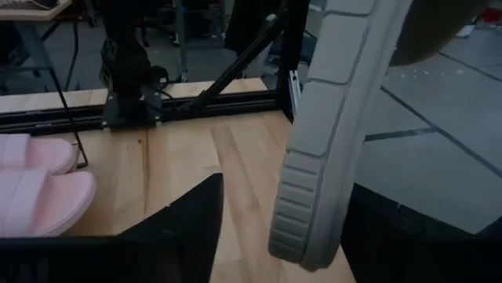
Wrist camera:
- Using the pink slide seen at 45,200 as the anchor, say whether the grey slide seen at 361,22 is right or left of it in the image.
- Right.
- Is the pink slide seen at 45,200 a place that the grey slide seen at 361,22 reaches by moving closer to the camera or farther from the camera?
- Farther.
- Moving the pink slide seen at 45,200 toward the grey slide seen at 361,22: up or down, as seen in the picture?
- Up.
